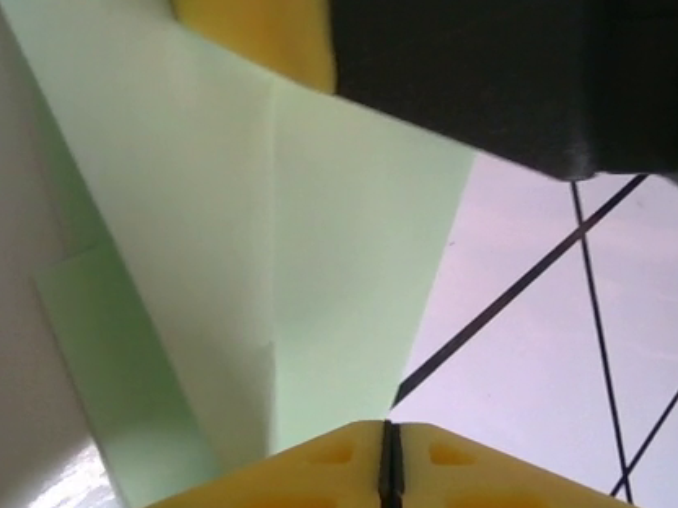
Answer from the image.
Which one is closer up, the point at x=199, y=274 or the point at x=364, y=484?
=> point at x=364, y=484
The point at x=196, y=267 and the point at x=341, y=424: which is further from the camera?
=> point at x=341, y=424
Depth estimate for the point at x=616, y=481, please. Give it in centimeters. Number only.
=> 23.0
How far from the camera would you say the point at x=325, y=214 is in centimeters? Number only.
=> 13.1
distance from the point at x=196, y=267 to the point at x=364, y=484 in centimeters? Number only.
=> 5.4
For this image, determine the depth of the point at x=64, y=280. Give it in centimeters. Number only.
=> 10.0
Straight-line distance, the point at x=341, y=424 to the point at x=325, y=214 in centimeters? Number only.
=> 4.5
